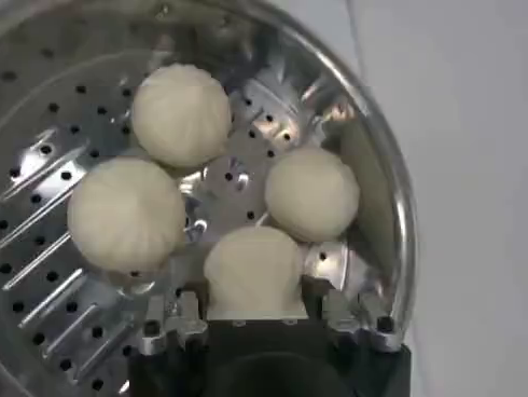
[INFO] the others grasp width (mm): 71
